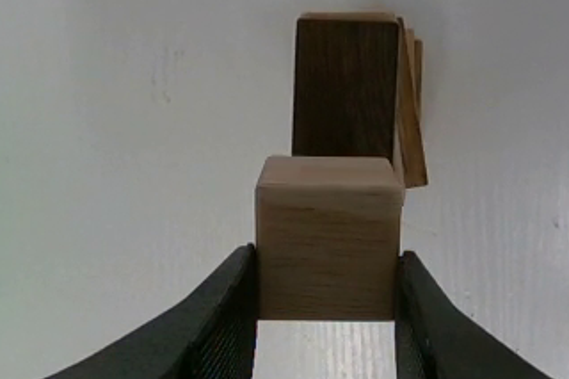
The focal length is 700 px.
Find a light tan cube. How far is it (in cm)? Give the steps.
Location: (328, 212)
Edge pixels: (329, 159), (329, 319)
Apparent size = 319 - 159 = 160 px
Physical size ~ 3.6 cm
Distance = focal length * physical size / apparent size = 700 * 3.6 / 160 = 15.8 cm
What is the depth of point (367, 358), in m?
0.346
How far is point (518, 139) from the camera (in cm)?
32.8
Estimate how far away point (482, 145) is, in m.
0.330
